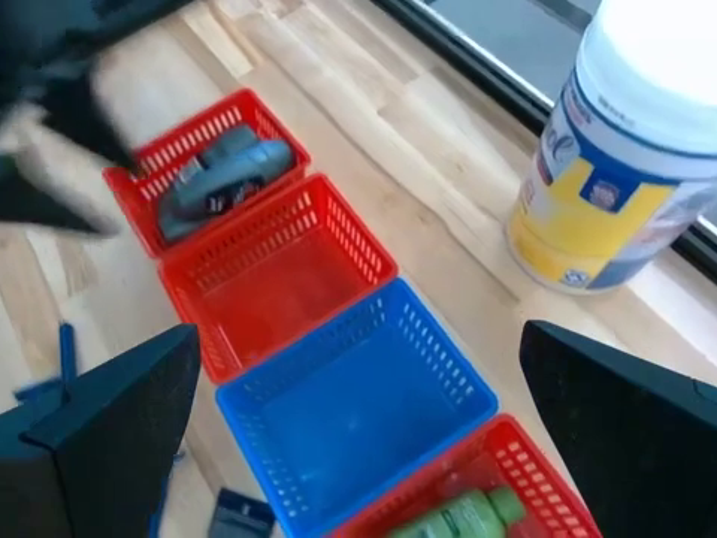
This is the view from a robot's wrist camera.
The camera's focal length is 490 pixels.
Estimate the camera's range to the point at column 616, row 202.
About 28.2cm.

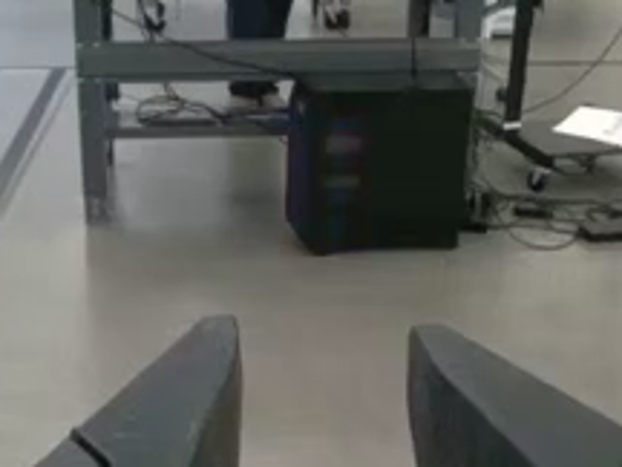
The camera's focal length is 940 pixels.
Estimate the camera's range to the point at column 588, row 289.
About 218.3cm.

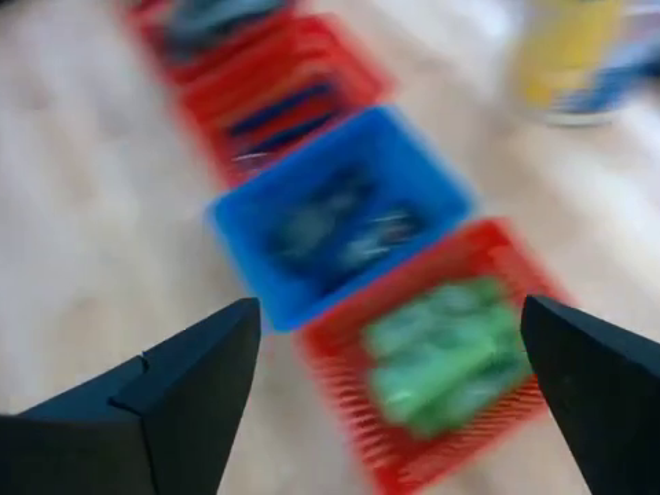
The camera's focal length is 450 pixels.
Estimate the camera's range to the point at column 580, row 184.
About 34.2cm.

